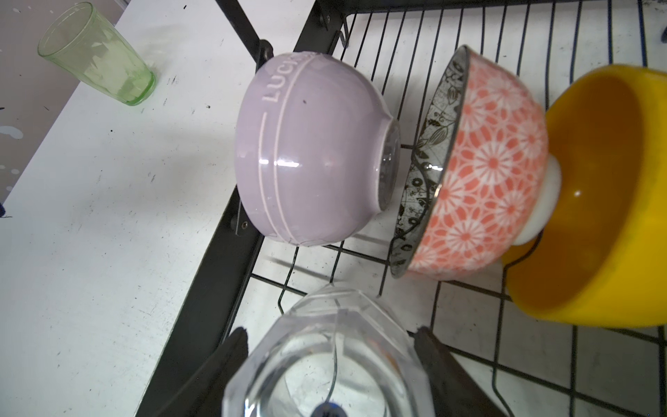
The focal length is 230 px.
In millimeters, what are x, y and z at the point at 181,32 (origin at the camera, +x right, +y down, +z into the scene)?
(-250, -267, 386)

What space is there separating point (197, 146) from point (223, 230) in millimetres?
183

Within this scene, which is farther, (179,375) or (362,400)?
(179,375)

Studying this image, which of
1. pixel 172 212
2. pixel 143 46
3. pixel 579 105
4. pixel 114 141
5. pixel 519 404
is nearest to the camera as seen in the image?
pixel 579 105

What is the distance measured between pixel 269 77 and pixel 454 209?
0.099 m

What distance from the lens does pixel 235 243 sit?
0.168 meters

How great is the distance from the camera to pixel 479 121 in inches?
3.18

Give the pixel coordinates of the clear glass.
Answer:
(325,360)

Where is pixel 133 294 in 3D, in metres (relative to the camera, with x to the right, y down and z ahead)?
(-0.207, 0.087, 0.243)

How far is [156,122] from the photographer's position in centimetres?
32.6

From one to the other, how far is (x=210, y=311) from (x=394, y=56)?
0.878ft

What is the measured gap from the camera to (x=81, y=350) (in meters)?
0.238

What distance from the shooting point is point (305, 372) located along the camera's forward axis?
0.079 meters

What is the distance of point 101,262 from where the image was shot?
10.61 inches

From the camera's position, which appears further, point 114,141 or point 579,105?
point 114,141

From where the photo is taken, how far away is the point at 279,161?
106 millimetres

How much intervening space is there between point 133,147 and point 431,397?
1.360 feet

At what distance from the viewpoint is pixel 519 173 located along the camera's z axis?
0.083m
